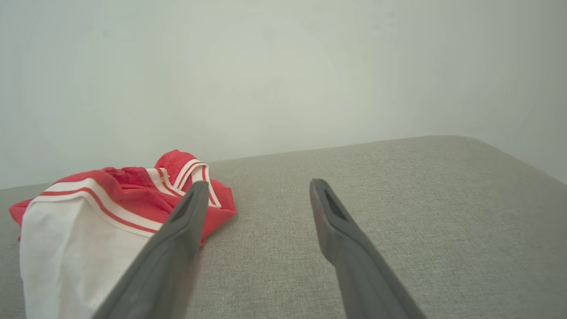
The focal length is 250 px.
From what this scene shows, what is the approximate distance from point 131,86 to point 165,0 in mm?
194

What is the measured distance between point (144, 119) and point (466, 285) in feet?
2.130

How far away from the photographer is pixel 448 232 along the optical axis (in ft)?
0.779

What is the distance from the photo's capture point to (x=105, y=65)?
0.546 meters

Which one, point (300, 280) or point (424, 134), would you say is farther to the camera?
point (424, 134)

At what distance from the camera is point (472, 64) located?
1.878ft

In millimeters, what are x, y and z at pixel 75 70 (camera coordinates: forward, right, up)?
(546, -466, 201)

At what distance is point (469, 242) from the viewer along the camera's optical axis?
0.738 feet

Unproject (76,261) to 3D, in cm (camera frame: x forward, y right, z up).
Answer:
(15.3, -13.8, -6.7)

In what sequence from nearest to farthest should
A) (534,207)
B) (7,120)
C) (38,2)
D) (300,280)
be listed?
1. (300,280)
2. (534,207)
3. (38,2)
4. (7,120)

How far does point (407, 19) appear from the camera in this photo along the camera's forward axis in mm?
540

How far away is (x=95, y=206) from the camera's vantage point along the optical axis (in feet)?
0.560

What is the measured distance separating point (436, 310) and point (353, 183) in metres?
0.174

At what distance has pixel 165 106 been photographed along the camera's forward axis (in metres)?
0.584

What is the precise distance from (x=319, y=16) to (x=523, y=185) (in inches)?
17.53

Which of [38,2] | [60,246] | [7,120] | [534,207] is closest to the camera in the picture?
[60,246]

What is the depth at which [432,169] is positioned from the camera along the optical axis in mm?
348

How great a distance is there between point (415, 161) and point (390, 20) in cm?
32.7

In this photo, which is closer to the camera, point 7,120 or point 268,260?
point 268,260

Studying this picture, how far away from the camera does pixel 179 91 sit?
57.3 centimetres

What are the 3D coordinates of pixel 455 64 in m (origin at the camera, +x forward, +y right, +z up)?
(0.572, 0.371, 0.205)

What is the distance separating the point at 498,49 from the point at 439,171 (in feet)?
1.369

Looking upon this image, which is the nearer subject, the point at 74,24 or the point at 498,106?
the point at 74,24
